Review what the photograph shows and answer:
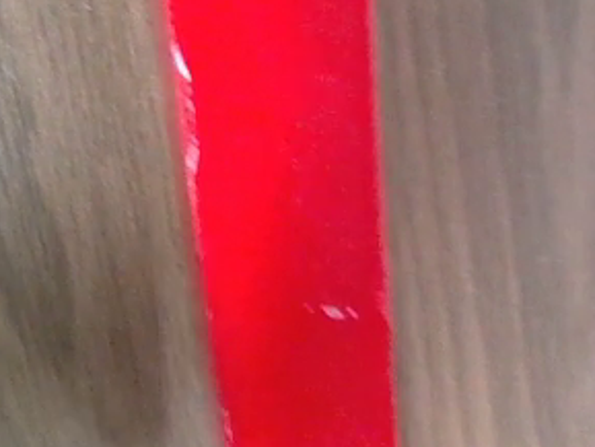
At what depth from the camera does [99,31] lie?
0.096 m

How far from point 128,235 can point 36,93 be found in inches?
0.77

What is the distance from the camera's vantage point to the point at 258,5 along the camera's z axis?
10.0cm

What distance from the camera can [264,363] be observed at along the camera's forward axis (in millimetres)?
111

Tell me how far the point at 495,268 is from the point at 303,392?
33 millimetres

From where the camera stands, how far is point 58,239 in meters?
0.100

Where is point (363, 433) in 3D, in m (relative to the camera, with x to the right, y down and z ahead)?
(0.010, 0.031, 0.117)

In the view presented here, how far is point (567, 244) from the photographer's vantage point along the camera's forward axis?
0.118m

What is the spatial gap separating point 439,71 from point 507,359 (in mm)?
45

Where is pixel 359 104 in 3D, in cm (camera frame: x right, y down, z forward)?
(0.8, -1.5, 10.6)

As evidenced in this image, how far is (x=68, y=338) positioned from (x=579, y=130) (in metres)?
0.076

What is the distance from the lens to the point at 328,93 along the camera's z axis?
104 mm

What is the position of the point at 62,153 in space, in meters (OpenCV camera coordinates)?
(-0.027, -0.008, 0.098)

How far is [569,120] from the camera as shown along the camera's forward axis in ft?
0.373

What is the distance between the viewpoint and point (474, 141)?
0.364 ft

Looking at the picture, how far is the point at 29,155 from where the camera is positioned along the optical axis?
3.84 inches

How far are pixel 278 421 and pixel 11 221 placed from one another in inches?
1.74
